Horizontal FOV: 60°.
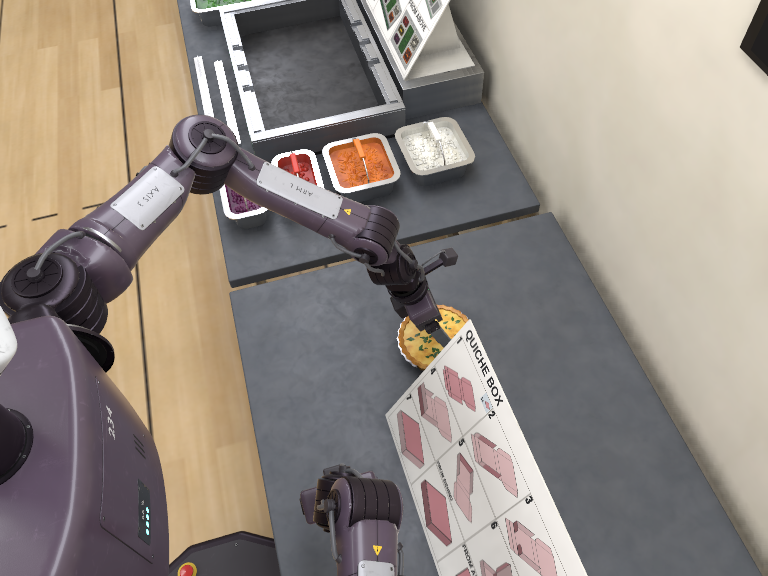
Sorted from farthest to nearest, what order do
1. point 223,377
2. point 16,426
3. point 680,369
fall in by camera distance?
1. point 223,377
2. point 680,369
3. point 16,426

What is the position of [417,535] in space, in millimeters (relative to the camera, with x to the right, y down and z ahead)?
(57, 419, 1123)

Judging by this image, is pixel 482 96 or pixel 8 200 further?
pixel 8 200

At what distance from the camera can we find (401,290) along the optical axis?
3.715 ft

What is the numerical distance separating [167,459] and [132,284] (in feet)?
2.419

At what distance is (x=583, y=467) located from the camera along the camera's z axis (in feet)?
3.868

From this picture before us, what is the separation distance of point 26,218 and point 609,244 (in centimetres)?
238.1

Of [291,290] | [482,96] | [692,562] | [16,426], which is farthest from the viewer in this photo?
[482,96]

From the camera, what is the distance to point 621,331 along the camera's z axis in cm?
138.1

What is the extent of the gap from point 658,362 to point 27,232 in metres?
2.450

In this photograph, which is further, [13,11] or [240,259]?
[13,11]

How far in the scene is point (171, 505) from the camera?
202.4 centimetres

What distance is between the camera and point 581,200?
141.0 cm

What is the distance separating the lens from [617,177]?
4.069 ft

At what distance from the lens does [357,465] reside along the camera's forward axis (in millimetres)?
1197

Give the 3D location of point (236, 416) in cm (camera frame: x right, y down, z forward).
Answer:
(-48.5, 42.3, 218.4)

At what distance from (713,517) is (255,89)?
4.909 feet

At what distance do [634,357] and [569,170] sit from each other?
420 millimetres

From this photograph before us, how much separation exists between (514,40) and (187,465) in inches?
61.58

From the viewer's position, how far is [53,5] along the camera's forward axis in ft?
11.882

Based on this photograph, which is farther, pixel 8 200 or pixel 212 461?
pixel 8 200

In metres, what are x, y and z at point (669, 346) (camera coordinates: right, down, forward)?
(0.521, 0.107, 1.210)

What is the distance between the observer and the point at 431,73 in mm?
1711
